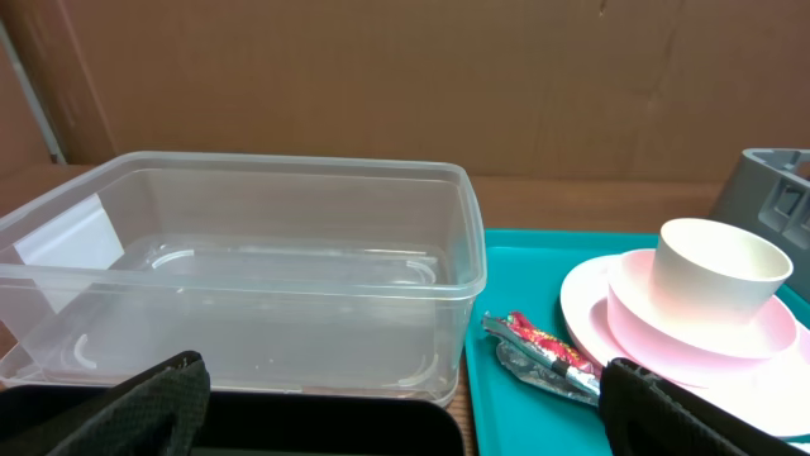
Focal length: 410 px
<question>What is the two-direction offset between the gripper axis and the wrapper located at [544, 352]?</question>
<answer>Shift 9.4 centimetres right and 12.5 centimetres down.</answer>
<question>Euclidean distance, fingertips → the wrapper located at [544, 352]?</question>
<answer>Looks like 21.2 centimetres.</answer>
